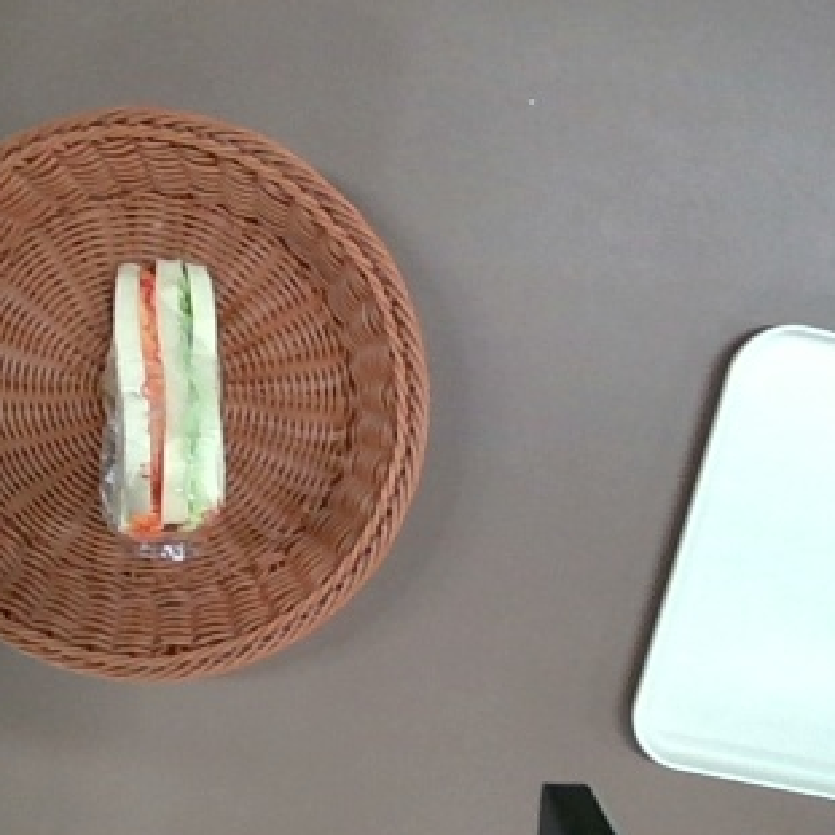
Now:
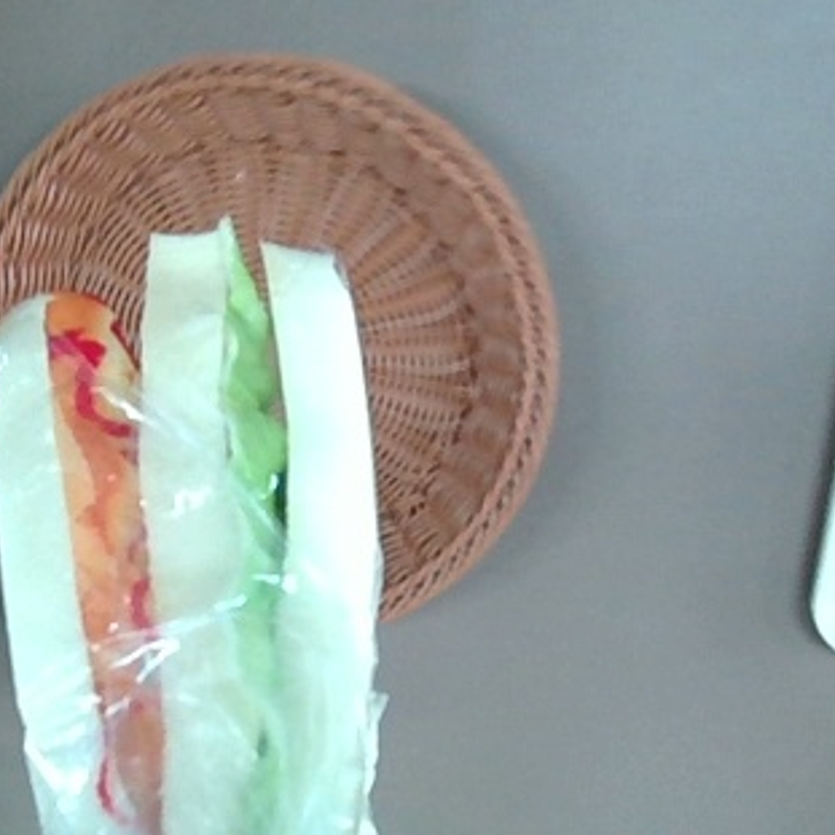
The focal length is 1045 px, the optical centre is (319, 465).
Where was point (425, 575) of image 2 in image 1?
[275, 628]
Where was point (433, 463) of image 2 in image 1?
[299, 524]
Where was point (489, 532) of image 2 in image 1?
[342, 594]
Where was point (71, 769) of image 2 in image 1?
moved
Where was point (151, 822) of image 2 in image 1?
moved
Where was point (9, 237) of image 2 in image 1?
out of view
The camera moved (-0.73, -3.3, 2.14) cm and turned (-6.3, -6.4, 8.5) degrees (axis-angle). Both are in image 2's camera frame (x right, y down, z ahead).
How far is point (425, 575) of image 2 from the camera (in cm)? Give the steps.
In image 1: (275, 628)
Lens distortion: small
With the camera's turn undone = (275, 628) rotated by (6.3, 6.4, -8.5) degrees = (407, 508)
Disparity in y = 508 - 575 = -67 px
Pixels from centre = 508 - 465 = 43 px
Depth = (focal length · move down - pixels from centre · move ahead) / disparity = (1045 · (-3.3) - 43 · 2.14) / (-67) = (-3448.5 - 92.02) / (-67) = -3540.52 / (-67) = 52.8 cm
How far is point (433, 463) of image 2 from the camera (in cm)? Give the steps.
In image 1: (299, 524)
Lens distortion: small
With the camera's turn undone = (299, 524) rotated by (6.3, 6.4, -8.5) degrees = (416, 403)
Disparity in y = 403 - 463 = -60 px
Pixels from centre = 403 - 465 = -62 px
Depth = (focal length · move down - pixels from centre · move ahead) / disparity = (1045 · (-3.3) - (-62) · 2.14) / (-60) = (-3448.5 - (-132.68)) / (-60) = -3315.82 / (-60) = 55.3 cm
